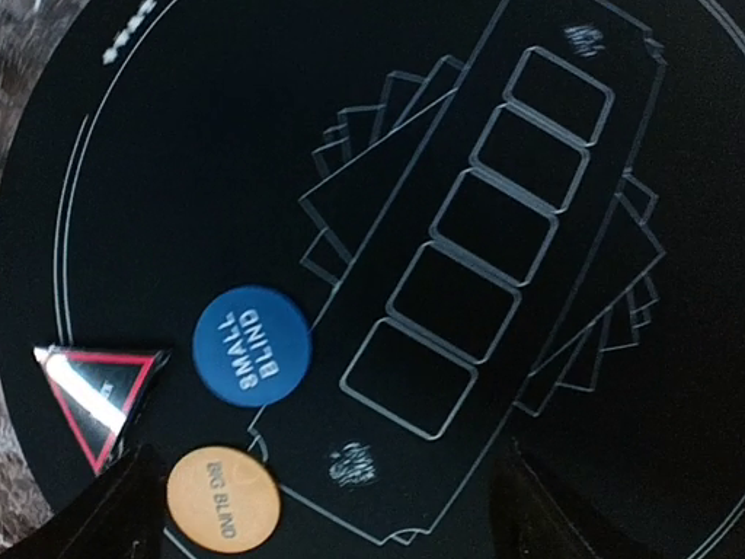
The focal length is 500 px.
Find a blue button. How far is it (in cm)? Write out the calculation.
Location: (253, 347)
Edges: (252, 287), (252, 406)
Size in the image = 406 - 287 = 119 px
Real size ≈ 4.9 cm
Depth = focal length × real size / size in the image = 500 × 4.9 / 119 = 20.6 cm
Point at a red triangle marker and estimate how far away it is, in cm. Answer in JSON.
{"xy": [98, 385], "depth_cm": 19.0}
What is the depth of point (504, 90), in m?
0.207
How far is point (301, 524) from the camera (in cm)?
18.0
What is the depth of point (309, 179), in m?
0.207
